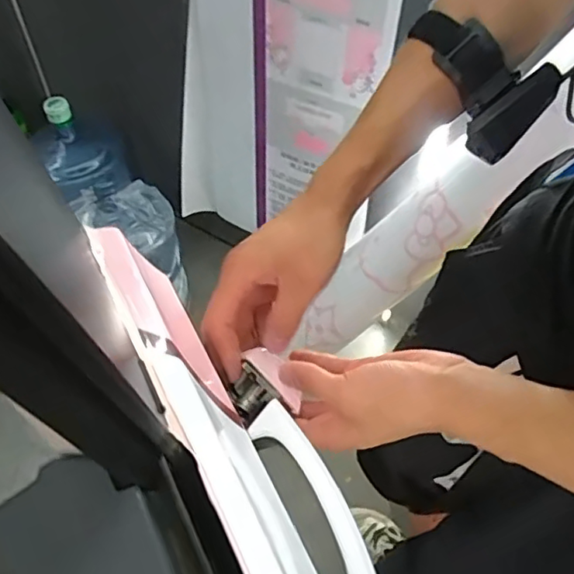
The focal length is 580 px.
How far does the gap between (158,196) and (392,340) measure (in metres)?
0.740

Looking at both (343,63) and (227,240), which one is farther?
(227,240)

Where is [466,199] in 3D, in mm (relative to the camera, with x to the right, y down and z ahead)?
(257, -124, 862)

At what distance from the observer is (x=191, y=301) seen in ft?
4.921

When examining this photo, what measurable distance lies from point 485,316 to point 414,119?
6.31 inches

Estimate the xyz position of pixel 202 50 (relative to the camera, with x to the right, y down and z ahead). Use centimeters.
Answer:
(-19.8, -54.5, 137.4)

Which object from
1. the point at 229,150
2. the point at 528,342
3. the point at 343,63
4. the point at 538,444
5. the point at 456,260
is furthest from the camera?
the point at 229,150

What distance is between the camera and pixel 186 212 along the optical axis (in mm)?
1598

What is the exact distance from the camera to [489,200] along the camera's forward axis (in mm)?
838

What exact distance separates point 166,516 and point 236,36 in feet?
4.385

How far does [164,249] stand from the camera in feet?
4.483

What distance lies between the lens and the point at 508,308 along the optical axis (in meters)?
0.438

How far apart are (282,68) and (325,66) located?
4.17 inches

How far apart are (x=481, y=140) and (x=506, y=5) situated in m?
0.084

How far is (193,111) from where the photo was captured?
145.6cm

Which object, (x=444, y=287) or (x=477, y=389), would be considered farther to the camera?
(x=444, y=287)

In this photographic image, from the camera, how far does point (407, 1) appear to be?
984mm

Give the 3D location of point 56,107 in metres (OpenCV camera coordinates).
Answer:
(-0.542, -0.419, 1.366)

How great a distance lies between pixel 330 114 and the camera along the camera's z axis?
1.168 metres

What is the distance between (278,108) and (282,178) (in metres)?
0.186

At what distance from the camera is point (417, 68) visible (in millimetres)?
421

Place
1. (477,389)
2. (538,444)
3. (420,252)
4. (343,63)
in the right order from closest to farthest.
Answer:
1. (538,444)
2. (477,389)
3. (420,252)
4. (343,63)

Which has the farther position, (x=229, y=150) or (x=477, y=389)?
(x=229, y=150)
